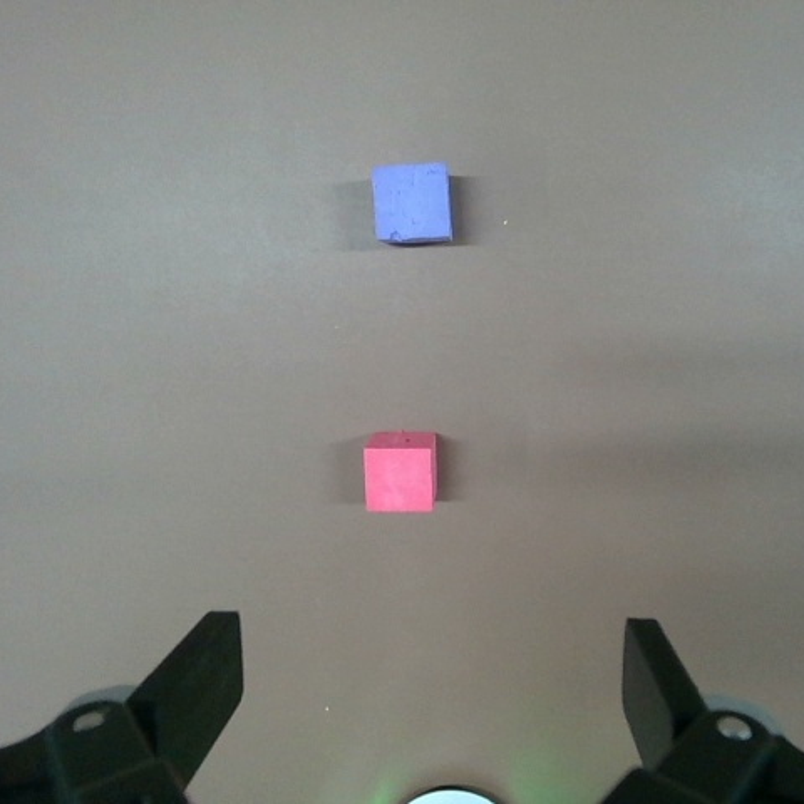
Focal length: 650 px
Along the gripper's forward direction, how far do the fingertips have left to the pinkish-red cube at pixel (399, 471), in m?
0.41 m.
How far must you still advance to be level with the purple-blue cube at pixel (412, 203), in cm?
39 cm.
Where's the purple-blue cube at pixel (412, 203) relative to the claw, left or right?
Left.
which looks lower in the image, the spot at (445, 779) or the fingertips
The spot at (445, 779).
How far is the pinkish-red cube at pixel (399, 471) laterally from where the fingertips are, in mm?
Left 57 mm.
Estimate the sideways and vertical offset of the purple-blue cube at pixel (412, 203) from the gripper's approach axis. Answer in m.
Left 0.04 m / up 0.20 m.
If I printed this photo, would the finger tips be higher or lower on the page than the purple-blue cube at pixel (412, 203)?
Lower.
